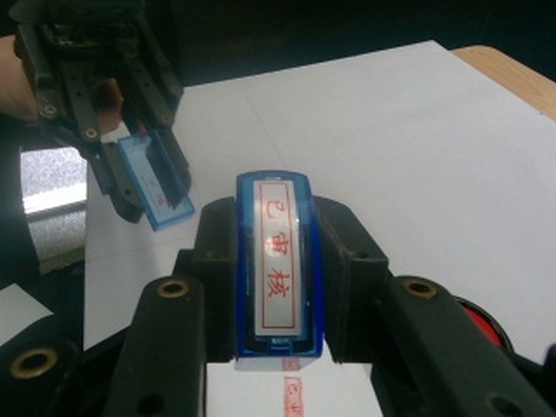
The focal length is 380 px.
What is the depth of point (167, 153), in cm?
20.9
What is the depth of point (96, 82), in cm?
22.7
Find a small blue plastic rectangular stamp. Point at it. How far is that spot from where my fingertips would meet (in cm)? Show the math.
Where the fingertips would meet: at (268, 229), depth ≈ 11.2 cm
Small blue plastic rectangular stamp: at (278, 256), depth ≈ 8.8 cm
Ahead = object depth - fingertip depth = 8.8 - 11.2 = -2.4 cm
Right of the fingertips ≈ 0.0 cm
Down from the fingertips ≈ 0.5 cm
Straight-line distance = √(ahead² + right² + down²) = √((-2.4)² + 0.0² + 0.5²) = 2.5 cm
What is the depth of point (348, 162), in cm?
38.2
